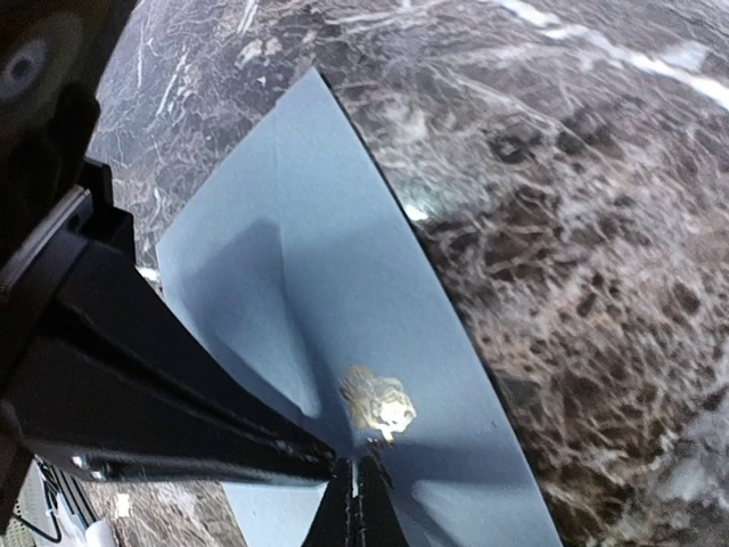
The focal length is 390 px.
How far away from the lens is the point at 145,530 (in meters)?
0.174

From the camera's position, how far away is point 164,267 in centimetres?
16.4

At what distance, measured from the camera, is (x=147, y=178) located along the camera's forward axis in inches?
7.25

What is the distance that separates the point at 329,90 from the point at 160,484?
0.194 metres

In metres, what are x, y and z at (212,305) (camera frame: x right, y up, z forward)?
(-0.053, -0.012, 0.140)

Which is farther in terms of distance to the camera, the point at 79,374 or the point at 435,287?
the point at 435,287

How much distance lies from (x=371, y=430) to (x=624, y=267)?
0.238 feet

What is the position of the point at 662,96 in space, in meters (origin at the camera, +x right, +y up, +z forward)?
(0.070, 0.040, 0.063)

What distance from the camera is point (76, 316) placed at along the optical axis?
6.5 cm

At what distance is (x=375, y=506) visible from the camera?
0.069 m

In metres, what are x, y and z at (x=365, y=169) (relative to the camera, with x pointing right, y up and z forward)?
(0.003, 0.029, 0.106)

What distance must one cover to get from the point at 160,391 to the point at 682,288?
4.45 inches

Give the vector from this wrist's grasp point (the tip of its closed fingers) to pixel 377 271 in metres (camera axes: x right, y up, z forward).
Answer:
(0.006, 0.053, 0.007)

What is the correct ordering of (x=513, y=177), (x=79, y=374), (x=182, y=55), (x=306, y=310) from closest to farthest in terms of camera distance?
(x=79, y=374), (x=513, y=177), (x=306, y=310), (x=182, y=55)

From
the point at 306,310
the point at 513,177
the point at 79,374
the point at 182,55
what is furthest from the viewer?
the point at 182,55

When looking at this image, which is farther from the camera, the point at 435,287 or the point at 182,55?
the point at 182,55

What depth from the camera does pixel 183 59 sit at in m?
0.180

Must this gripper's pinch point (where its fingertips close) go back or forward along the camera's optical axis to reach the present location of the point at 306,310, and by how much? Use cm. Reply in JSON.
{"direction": "forward", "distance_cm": 1.9}

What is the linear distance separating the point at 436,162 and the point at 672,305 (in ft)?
0.215

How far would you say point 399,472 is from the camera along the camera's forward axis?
91 mm

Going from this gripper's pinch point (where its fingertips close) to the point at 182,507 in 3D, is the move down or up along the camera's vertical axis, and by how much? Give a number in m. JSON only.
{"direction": "down", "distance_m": 0.057}

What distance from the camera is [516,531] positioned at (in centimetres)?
7.2

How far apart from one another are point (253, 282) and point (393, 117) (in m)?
0.068

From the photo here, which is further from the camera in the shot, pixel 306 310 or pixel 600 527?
pixel 306 310

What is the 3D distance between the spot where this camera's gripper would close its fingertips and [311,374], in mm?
31

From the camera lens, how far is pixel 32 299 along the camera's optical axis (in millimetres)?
61

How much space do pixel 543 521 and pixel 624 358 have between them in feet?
0.135
